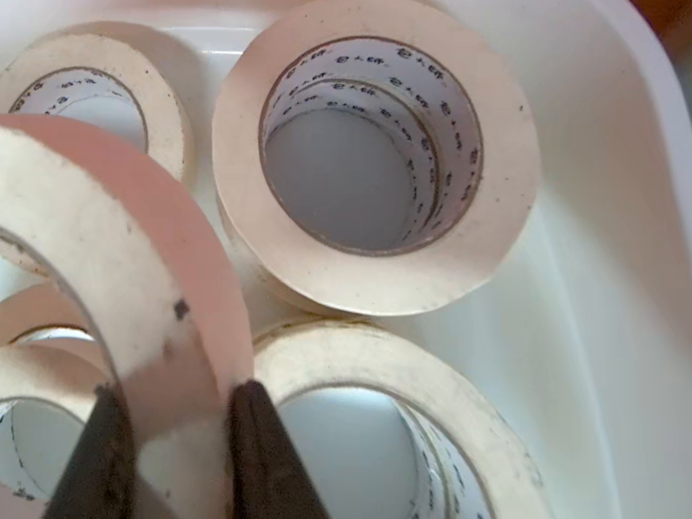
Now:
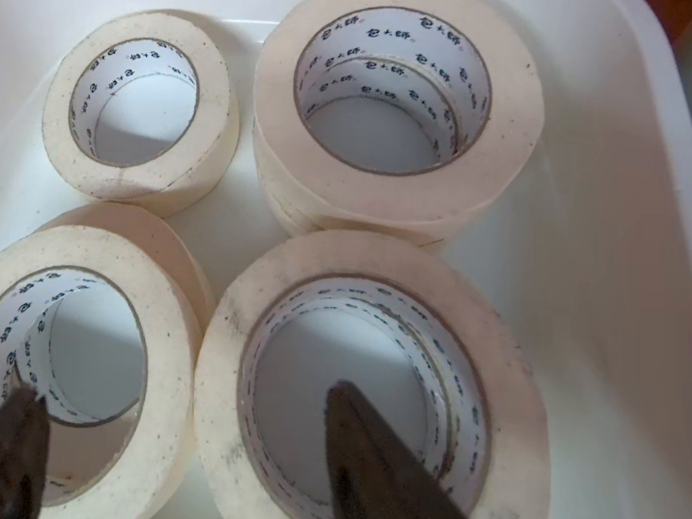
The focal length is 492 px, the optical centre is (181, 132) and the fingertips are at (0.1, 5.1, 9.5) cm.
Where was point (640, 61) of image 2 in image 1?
[650, 107]
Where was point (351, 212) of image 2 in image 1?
[336, 304]
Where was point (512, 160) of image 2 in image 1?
[509, 229]
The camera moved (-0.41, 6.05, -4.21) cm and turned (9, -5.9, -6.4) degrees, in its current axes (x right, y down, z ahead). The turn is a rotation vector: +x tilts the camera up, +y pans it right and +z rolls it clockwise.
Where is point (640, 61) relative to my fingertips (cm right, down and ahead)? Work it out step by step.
In image 1: (650, 107)
Lens distortion: small
With the camera's turn undone = (650, 107) rotated by (-9, 5.9, 6.4) degrees = (761, 249)
Disparity in y = 249 - 61 = 188 px
Pixels from centre = 249 - 132 = 117 px
Depth = (focal length × move down - pixels from centre × move ahead) / disparity = (492 × 6.05 - 117 × (-4.21)) / 188 = (2976.6 - (-492.57)) / 188 = 3469.17 / 188 = 18.5 cm
Right of the camera ≈ 17.3 cm
Down from the camera ≈ -2.5 cm
From the fingertips = (right, down, depth) - fingertips = (17.3, -2.5, 18.5) - (0.1, 5.1, 9.5) = (17.2, -7.6, 9.0) cm
Is that point where the fingertips would close? no
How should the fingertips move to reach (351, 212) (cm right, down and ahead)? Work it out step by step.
In image 1: (336, 304)
Lens distortion: small
With the camera's turn undone = (336, 304) rotated by (-9, 5.9, 6.4) degrees = (381, 427)
Disparity in y = 427 - 212 = 215 px
Pixels from centre = 427 - 132 = 295 px
Depth = (focal length × move down - pixels from centre × move ahead) / disparity = (492 × 6.05 - 295 × (-4.21)) / 215 = (2976.6 - (-1241.95)) / 215 = 4218.55 / 215 = 19.6 cm
Right of the camera ≈ 6.8 cm
Down from the camera ≈ 3.0 cm
From the fingertips = (right, down, depth) - fingertips = (6.8, 3.0, 19.6) - (0.1, 5.1, 9.5) = (6.7, -2.1, 10.1) cm
Is that point where the fingertips would close? no
